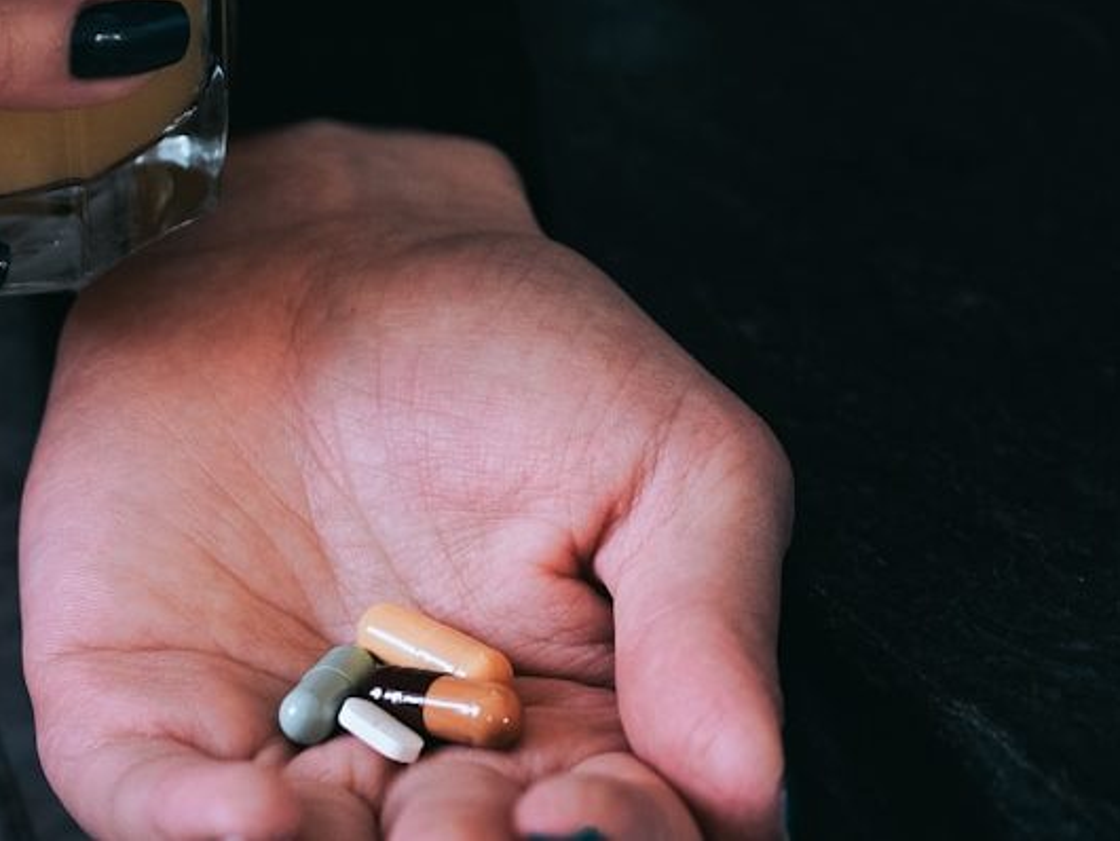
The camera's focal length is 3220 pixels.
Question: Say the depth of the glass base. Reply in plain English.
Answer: Roughly 39.3cm from the viewpoint.

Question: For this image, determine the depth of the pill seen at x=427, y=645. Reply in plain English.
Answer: 37.5cm from the camera.

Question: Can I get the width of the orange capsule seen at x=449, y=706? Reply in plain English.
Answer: Roughly 0.7cm.

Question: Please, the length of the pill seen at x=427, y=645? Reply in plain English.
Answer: 1.9cm end to end.

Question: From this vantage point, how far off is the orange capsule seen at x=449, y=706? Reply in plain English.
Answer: The orange capsule seen at x=449, y=706 sits about 35.5cm away.

